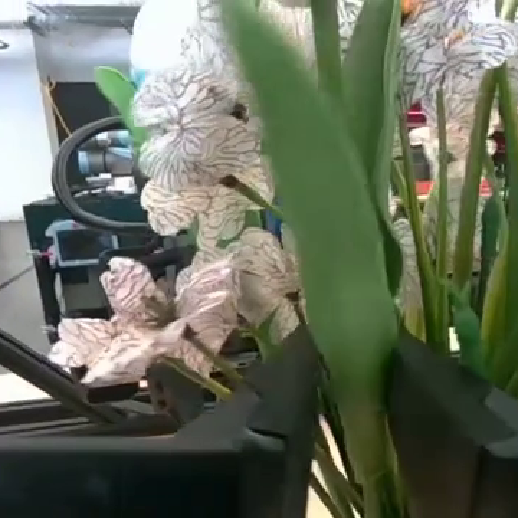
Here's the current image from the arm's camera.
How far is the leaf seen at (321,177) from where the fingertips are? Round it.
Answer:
4 cm
